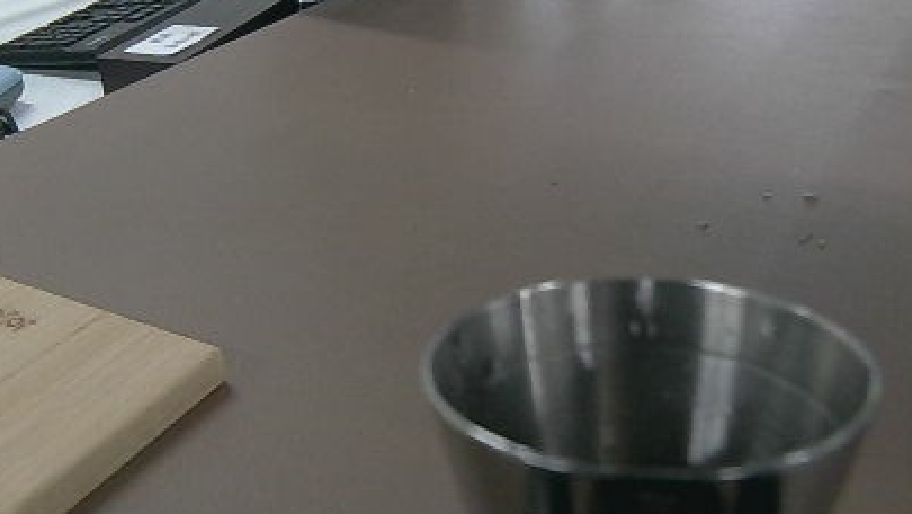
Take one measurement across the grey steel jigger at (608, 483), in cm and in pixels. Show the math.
True size ≈ 3.6 cm
Edge pixels: (460, 483), (838, 483)
Size in the image = 838 - 460 = 378 px
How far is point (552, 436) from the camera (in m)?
0.122
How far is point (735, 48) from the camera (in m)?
0.810
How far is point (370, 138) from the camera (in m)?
0.663
